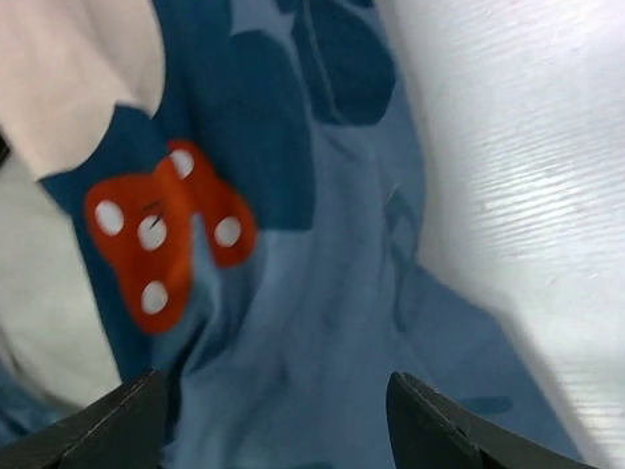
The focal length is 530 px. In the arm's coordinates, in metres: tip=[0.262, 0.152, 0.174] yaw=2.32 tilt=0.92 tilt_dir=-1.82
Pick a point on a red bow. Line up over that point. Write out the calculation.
Red bow: pixel (170, 231)
Where the gripper would land: (441, 311)
Offset right in the picture ≈ -0.035 m
Offset up in the picture ≈ 0.040 m
Picture right, in the arm's axes = (cos(yaw), sin(yaw)) = (cos(2.32), sin(2.32)) = (-0.681, 0.732)
Picture up, in the arm's axes = (-sin(yaw), cos(yaw)) = (-0.732, -0.681)
Move = offset right × picture right + offset up × picture up = -0.035 × (-0.681, 0.732) + 0.040 × (-0.732, -0.681) = (-0.005, -0.053) m
New position = tip + move = (0.262, 0.152) + (-0.005, -0.053) = (0.257, 0.099) m
Distance to move = √((-0.005)² + (-0.053)²) = 0.053 m
Lined up already (within 0.02 m)? 0.053 ≥ 0.02, so no
